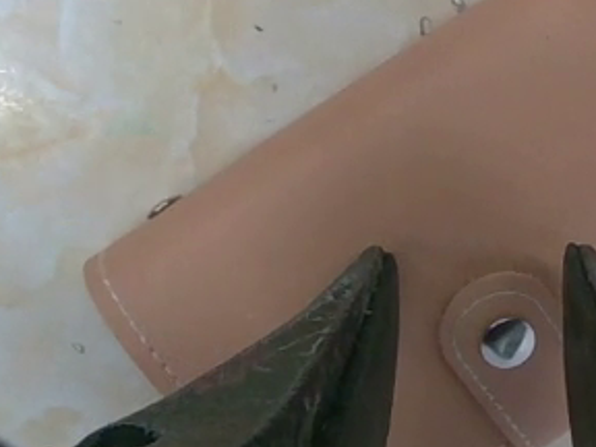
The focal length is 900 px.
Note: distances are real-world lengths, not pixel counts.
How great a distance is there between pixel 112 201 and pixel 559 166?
79mm

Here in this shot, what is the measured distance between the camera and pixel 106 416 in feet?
0.598

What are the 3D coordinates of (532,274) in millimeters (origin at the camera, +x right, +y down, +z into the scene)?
(40, 9, 152)

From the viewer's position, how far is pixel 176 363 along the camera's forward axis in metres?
0.162

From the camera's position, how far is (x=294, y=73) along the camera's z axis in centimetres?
16.3

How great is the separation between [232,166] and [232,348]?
0.101 feet

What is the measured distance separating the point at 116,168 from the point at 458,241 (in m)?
0.061

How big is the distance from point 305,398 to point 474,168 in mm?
70

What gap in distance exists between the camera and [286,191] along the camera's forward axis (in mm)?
151

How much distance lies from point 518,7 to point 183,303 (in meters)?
0.075

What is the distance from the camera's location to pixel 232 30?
0.525 ft

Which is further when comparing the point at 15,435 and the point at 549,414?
the point at 15,435

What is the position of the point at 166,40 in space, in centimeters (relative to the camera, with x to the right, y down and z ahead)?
(-2.2, -3.2, 16.0)

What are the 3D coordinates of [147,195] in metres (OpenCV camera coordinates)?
(-0.026, -0.005, 0.169)

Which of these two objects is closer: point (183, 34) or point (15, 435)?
point (183, 34)

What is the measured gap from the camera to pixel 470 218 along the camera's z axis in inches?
5.88

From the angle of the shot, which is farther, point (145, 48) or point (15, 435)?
point (15, 435)

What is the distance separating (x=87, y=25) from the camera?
15.9 centimetres

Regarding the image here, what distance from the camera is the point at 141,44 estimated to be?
160mm

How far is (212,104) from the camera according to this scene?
0.164 meters
